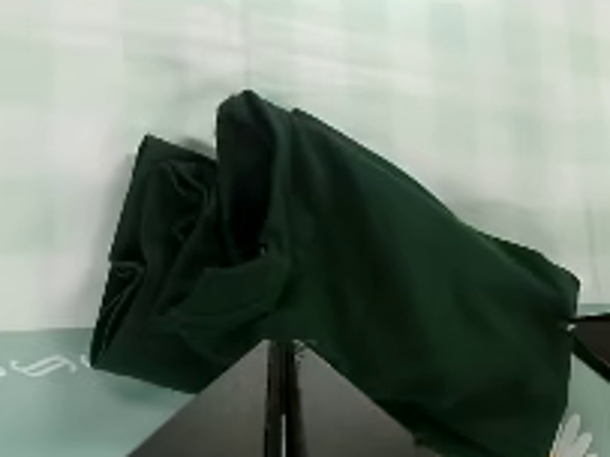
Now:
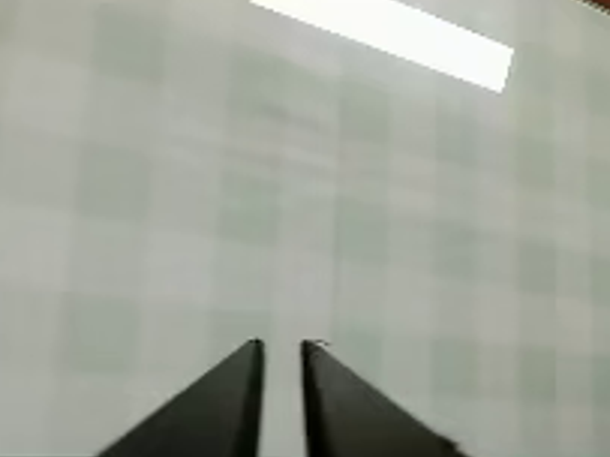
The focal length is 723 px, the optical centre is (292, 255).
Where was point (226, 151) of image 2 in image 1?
[124, 33]
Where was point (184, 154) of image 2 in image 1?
[81, 38]
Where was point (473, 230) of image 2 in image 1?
[387, 94]
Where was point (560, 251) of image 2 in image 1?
[478, 109]
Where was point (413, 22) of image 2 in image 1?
out of view
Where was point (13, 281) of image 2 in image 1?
out of view
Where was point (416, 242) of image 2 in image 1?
[329, 109]
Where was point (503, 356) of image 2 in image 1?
hidden
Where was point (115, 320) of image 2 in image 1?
[30, 203]
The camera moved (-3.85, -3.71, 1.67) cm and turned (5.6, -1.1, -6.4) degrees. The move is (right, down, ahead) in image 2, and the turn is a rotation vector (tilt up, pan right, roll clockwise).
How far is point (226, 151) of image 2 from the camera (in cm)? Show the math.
In image 1: (124, 33)
Lens distortion: small
Without the rotation = (124, 33) rotated by (-5.6, 1.1, 6.4) degrees = (164, 93)
Disparity in x = 164 − 226 = -62 px
Pixels from centre = 164 − 292 = -128 px
Depth = (focal length × move right − pixels from centre × move ahead) / disparity = (723 × (-3.85) − (-128) × 1.67) / (-62) = (-2783.55 − (-213.76)) / (-62) = -2569.79 / (-62) = 41.4 cm
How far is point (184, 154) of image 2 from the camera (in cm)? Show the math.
In image 1: (81, 38)
Lens distortion: small
Without the rotation = (81, 38) rotated by (-5.6, 1.1, 6.4) degrees = (122, 93)
Disparity in x = 122 − 184 = -62 px
Pixels from centre = 122 − 292 = -170 px
Depth = (focal length × move right − pixels from centre × move ahead) / disparity = (723 × (-3.85) − (-170) × 1.67) / (-62) = (-2783.55 − (-283.9)) / (-62) = -2499.65 / (-62) = 40.3 cm
